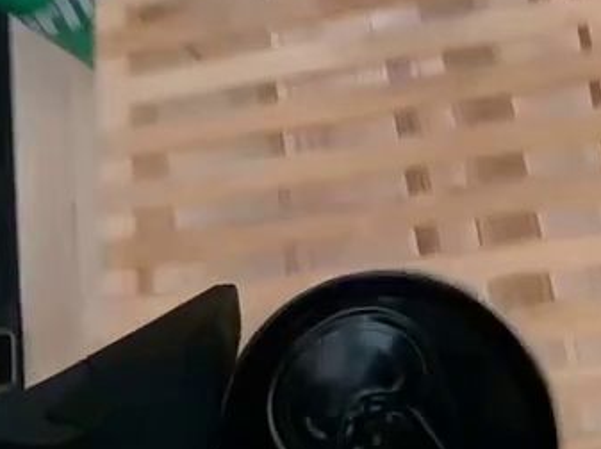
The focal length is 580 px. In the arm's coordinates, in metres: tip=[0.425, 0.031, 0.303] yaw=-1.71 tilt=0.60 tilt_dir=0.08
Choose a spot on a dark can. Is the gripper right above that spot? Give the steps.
Dark can: at (387, 405)
Where the gripper would land: (445, 307)
Offset right in the image ≈ -0.009 m
Offset up in the image ≈ -0.016 m
Image right, in the arm's axes = (cos(yaw), sin(yaw)) = (cos(-1.71), sin(-1.71)) = (-0.139, -0.990)
Image up, in the arm's axes = (-sin(yaw), cos(yaw)) = (0.990, -0.139)
Move = offset right × image right + offset up × image up = -0.009 × (-0.139, -0.990) + (-0.016) × (0.990, -0.139) = (-0.015, 0.011) m
Target = tip + move = (0.425, 0.031) + (-0.015, 0.011) = (0.410, 0.042) m
Length of the move = √((-0.015)² + 0.011²) = 0.019 m
Lined up (within 0.02 m)? 0.019 < 0.02, so yes
